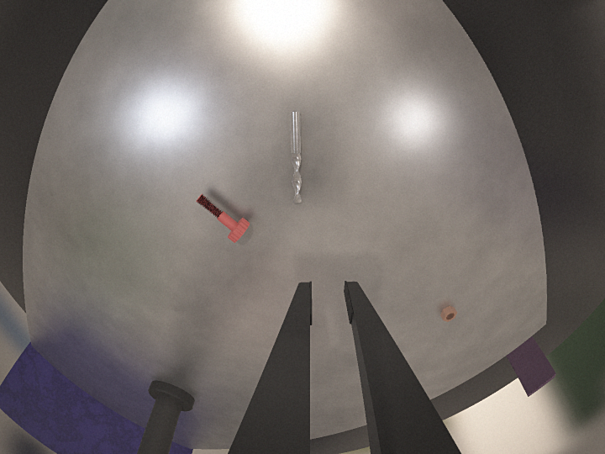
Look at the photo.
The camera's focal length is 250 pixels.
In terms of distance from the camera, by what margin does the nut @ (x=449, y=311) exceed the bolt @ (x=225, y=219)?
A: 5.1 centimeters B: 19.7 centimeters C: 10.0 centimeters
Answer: A
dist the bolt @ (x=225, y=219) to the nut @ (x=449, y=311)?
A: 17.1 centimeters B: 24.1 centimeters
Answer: B
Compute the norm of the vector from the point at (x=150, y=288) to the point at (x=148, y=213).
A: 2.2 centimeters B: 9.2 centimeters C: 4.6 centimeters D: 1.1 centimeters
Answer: B
